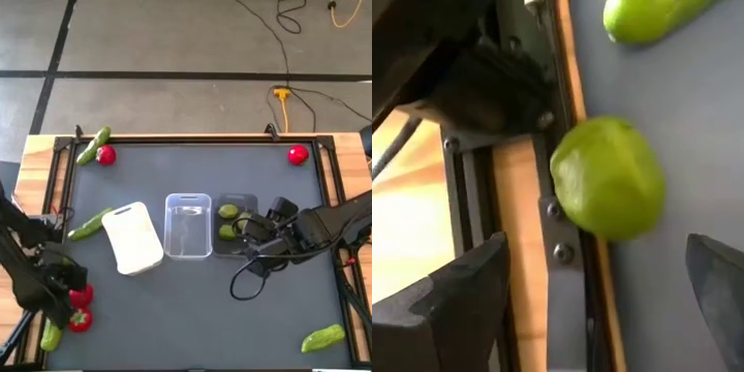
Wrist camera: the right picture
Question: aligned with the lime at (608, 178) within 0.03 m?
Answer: Yes.

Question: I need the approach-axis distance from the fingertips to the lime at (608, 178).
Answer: Around 3 cm to go.

